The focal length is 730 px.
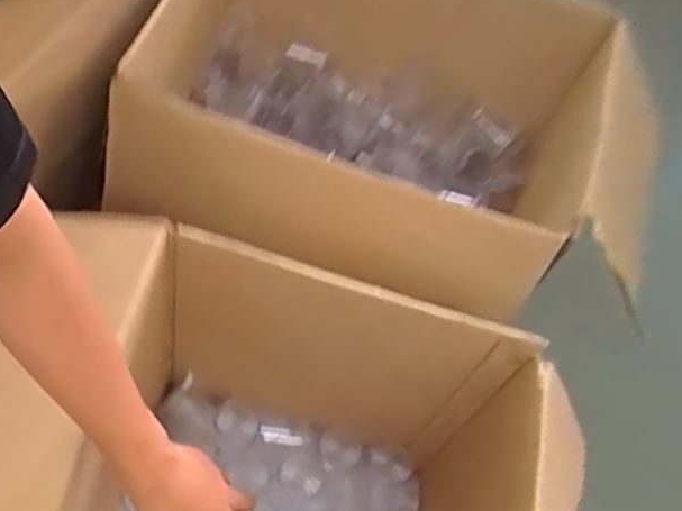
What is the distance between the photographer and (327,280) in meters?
0.659

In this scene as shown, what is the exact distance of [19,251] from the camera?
391 mm

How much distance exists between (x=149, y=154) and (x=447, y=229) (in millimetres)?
313

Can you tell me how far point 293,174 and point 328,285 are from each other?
0.138 meters

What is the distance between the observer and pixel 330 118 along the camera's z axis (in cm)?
109.5

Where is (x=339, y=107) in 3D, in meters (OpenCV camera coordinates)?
(-0.008, -0.206, 1.087)

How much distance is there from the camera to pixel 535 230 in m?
0.733

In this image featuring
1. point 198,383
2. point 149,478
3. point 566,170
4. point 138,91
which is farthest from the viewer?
point 566,170

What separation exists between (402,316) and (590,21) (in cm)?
42.6

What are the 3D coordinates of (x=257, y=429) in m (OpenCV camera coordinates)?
(-0.097, 0.208, 0.848)

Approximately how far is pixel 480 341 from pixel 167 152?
36.2 centimetres

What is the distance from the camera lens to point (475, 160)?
40.15 inches

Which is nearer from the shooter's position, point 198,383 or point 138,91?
point 138,91

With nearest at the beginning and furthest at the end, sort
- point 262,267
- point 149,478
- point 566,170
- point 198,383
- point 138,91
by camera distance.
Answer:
point 149,478 → point 262,267 → point 138,91 → point 198,383 → point 566,170

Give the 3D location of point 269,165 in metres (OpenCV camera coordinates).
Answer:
(-0.073, -0.087, 0.735)

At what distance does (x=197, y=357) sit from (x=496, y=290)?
31.5 cm

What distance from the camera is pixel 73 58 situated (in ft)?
2.554

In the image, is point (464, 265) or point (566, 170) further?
point (566, 170)

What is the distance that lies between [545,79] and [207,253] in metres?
0.491

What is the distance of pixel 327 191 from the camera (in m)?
0.747

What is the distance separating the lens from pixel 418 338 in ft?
2.189

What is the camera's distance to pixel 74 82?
0.785m

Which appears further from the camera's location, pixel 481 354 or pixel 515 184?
pixel 515 184
